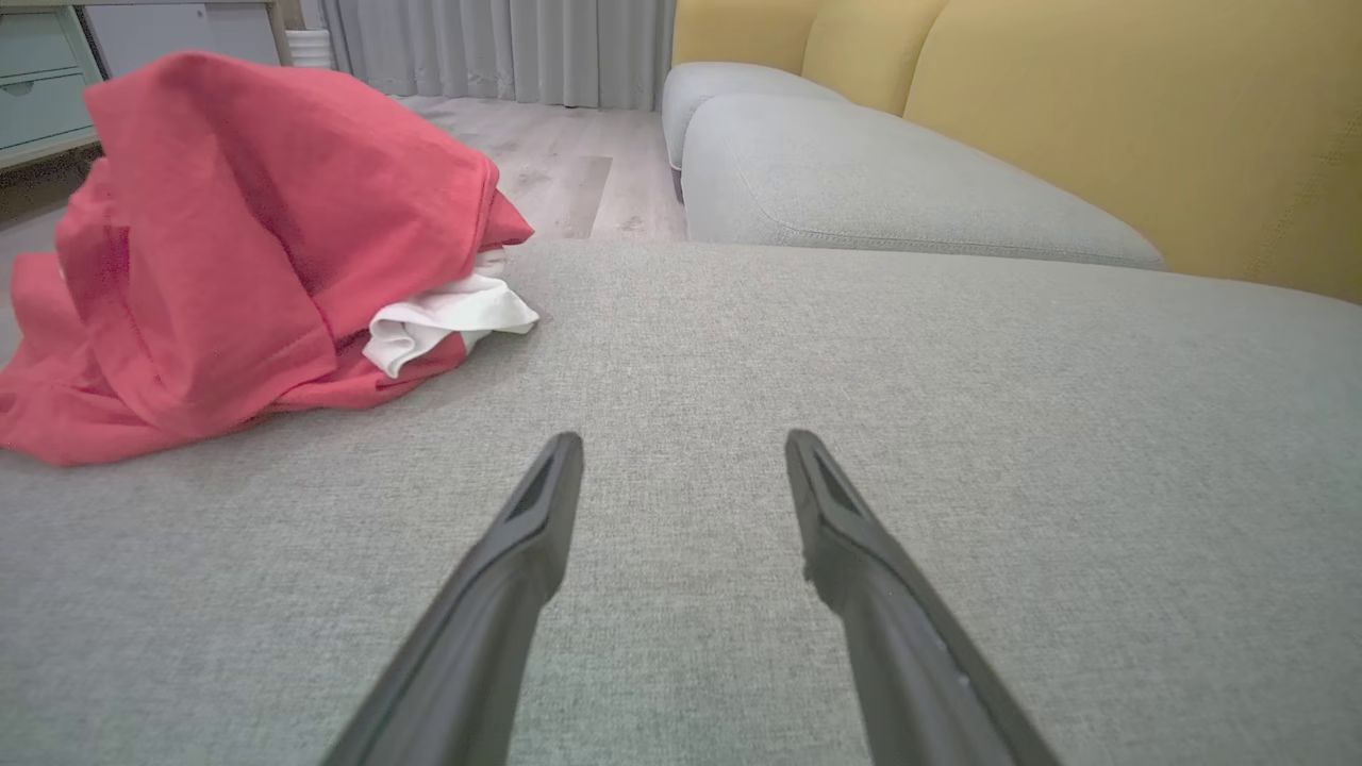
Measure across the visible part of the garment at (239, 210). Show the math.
Actual size ≈ 12.8 cm
Edges: (206, 53), (282, 410)
Size in the image = √((282 − 206)² + (410 − 53)²) = 365 px
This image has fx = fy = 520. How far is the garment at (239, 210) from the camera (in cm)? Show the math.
Depth = focal length × actual size ÷ size in the image = 520 × 12.8 ÷ 365 = 18.2 cm
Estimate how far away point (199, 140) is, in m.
0.171
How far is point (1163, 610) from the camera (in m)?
0.160
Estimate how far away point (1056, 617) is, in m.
0.156
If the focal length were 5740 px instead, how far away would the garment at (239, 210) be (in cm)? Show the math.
Depth = focal length × actual size ÷ size in the image = 5740 × 12.8 ÷ 365 = 201.3 cm
